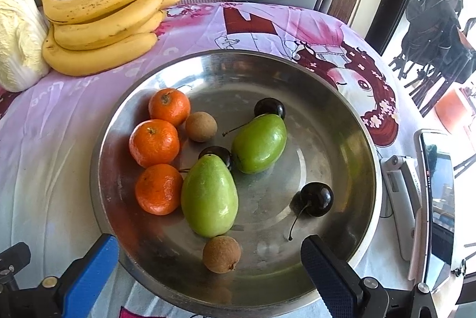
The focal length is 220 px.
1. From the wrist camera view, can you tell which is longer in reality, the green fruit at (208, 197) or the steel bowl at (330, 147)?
The steel bowl
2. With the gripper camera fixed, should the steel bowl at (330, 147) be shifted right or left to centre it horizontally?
Left
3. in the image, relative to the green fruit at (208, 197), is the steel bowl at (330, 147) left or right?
Right
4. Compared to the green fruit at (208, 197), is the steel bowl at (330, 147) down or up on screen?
Up
